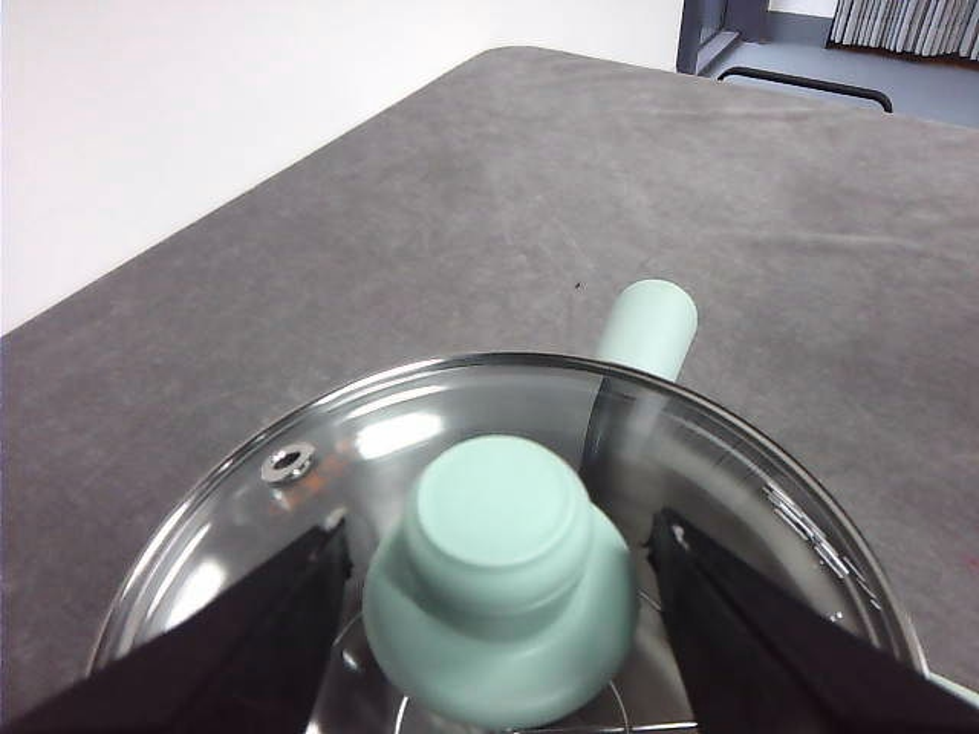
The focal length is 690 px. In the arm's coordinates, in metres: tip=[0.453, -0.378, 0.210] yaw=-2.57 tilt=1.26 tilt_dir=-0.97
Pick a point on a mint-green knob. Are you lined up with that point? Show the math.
Mint-green knob: at (504, 598)
Going straight down, the gripper lands at: (506, 534)
Error right in the image ≈ 0.000 m
Error up in the image ≈ -0.018 m
Image right, in the arm's axes = (cos(yaw), sin(yaw)) = (cos(-2.57), sin(-2.57)) = (-0.841, -0.541)
Image up, in the arm's axes = (-sin(yaw), cos(yaw)) = (0.541, -0.841)
Move = error right * image right + error up * image up = 0.000 * (-0.841, -0.541) + (-0.018) * (0.541, -0.841) = (-0.010, 0.015) m
Goal = tip + move = (0.453, -0.378) + (-0.010, 0.015) = (0.443, -0.363) m
Distance to move = sqrt((-0.010)^2 + 0.015^2) = 0.018 m
Lined up (within 0.02 m)? 0.018 < 0.02, so yes
